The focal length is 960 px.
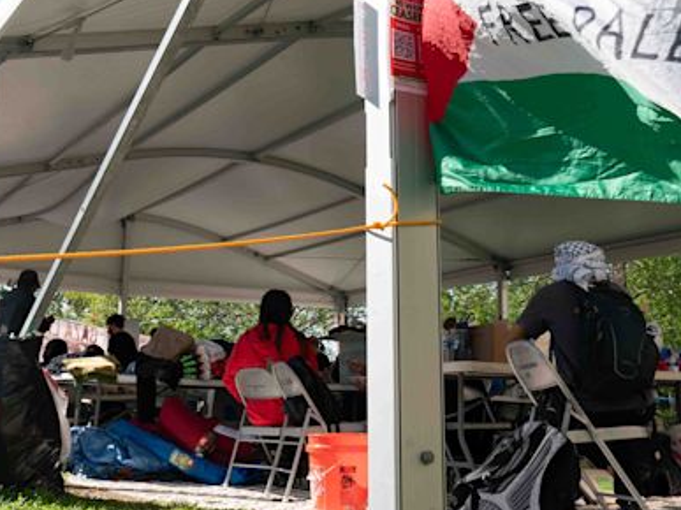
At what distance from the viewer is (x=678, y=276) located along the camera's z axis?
1913cm

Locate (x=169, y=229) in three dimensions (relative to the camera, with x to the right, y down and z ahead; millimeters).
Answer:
(-2324, -350, 13187)

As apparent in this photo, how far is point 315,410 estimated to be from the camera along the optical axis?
574 centimetres

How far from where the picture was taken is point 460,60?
3076mm

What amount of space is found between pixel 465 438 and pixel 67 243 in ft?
9.02

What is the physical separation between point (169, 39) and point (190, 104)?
13.2ft

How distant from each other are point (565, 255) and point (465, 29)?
1.96 metres

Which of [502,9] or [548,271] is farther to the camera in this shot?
[548,271]

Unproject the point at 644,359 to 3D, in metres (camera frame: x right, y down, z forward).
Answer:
(1.44, 0.49, 4.53)

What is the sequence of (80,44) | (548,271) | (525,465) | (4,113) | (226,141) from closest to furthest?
1. (525,465)
2. (80,44)
3. (4,113)
4. (226,141)
5. (548,271)

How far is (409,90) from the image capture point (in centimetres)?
319

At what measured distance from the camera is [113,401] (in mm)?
8477

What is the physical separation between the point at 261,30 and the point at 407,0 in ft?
14.0

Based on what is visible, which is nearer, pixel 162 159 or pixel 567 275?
pixel 567 275

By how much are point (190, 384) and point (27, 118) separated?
2.96 m

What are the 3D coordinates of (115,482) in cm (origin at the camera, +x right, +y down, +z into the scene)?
(-156, 158, 677)

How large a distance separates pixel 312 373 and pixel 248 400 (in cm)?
64

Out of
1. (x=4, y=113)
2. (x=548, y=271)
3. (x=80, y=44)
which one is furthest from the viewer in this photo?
(x=548, y=271)

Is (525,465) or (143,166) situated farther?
(143,166)

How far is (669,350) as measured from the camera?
6.85m

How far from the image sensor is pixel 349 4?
726 cm

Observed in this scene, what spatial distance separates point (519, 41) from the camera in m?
2.93

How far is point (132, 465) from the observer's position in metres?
7.02
